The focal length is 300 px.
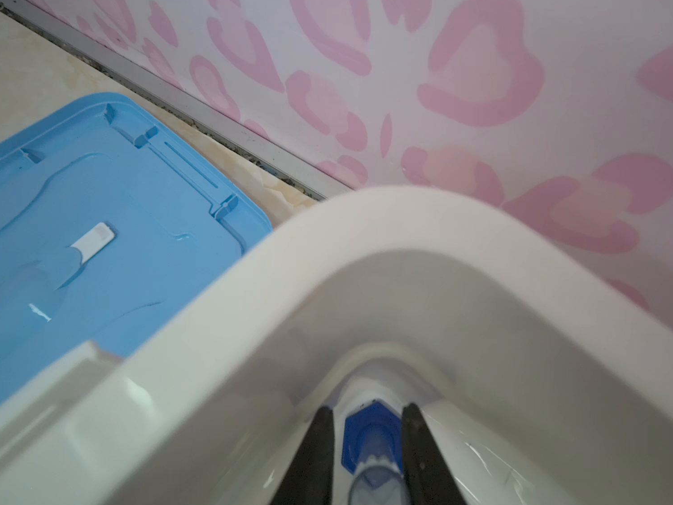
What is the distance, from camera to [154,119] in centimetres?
28.6

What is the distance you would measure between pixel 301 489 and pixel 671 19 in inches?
6.82

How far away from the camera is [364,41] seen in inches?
6.71

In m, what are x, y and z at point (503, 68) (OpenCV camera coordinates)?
(0.079, -0.081, 0.135)

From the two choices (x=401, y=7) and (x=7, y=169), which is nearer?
(x=401, y=7)

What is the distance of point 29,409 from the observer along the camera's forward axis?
67 millimetres

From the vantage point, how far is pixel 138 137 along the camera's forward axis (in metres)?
0.29

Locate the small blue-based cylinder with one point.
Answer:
[373, 430]

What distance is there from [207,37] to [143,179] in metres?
0.12

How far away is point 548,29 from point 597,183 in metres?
0.08

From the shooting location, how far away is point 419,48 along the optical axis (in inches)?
6.04

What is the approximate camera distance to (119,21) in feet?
1.06

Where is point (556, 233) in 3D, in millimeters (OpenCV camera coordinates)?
(143, -12, 182)

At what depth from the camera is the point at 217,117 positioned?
12.94 inches

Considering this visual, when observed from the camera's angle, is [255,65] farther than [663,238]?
Yes

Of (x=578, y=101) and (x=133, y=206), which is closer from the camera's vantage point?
(x=578, y=101)

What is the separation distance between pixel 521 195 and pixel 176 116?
0.34 metres

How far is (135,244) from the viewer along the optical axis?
248 millimetres
